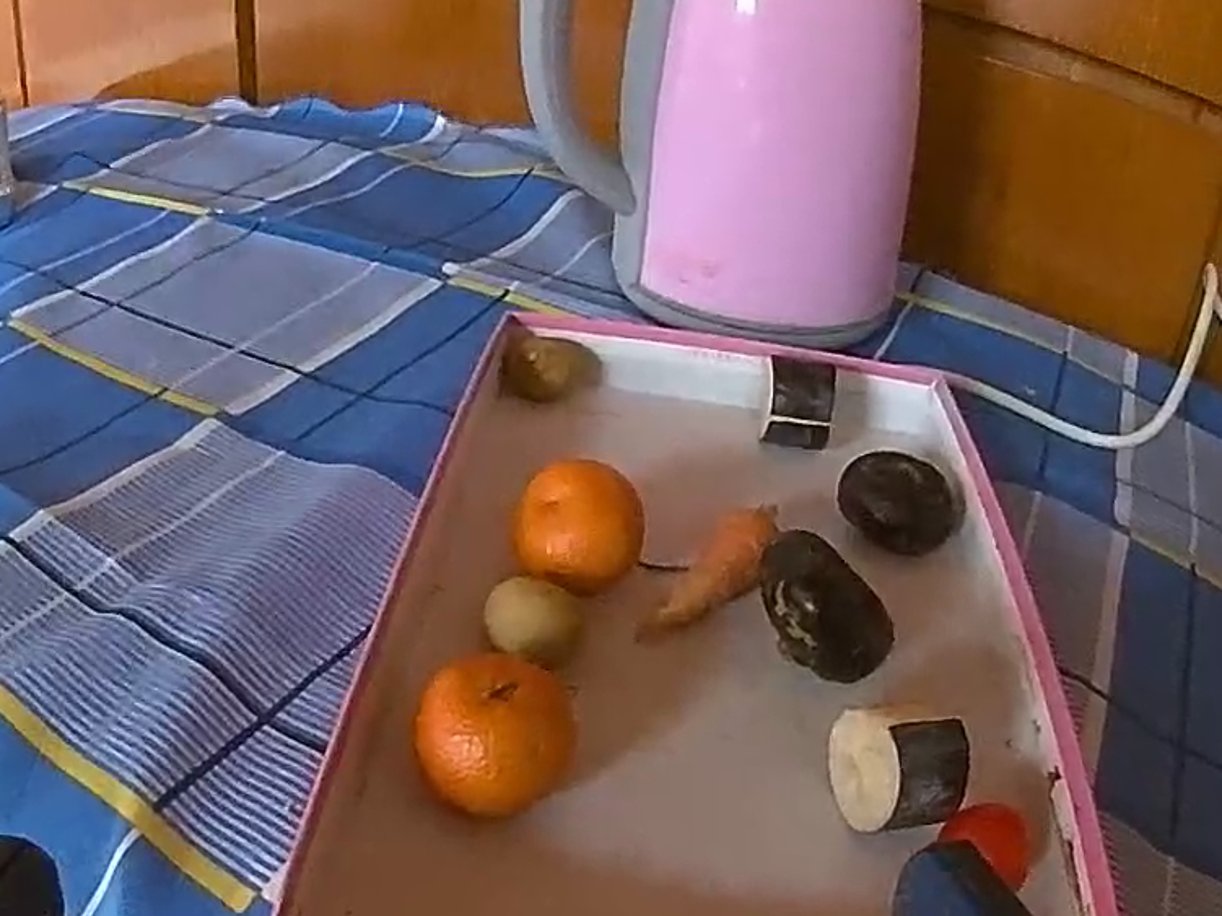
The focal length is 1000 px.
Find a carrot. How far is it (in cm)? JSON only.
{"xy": [723, 570], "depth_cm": 30.4}
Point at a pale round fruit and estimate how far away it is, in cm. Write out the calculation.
Position in the image: (532, 622)
Endpoints: (485, 602), (580, 636)
Span in the image = √((580 − 485)² + (636 − 602)²) = 101 px
Actual span ≈ 2.8 cm
Distance = focal length × actual span / span in the image = 1000 × 2.8 / 101 = 27.7 cm
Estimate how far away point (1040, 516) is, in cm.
35.3
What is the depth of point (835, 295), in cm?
43.0
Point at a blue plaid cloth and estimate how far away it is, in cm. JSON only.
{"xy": [26, 534], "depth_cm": 32.8}
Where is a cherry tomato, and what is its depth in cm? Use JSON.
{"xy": [1012, 835], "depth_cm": 21.3}
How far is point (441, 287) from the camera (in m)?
0.491
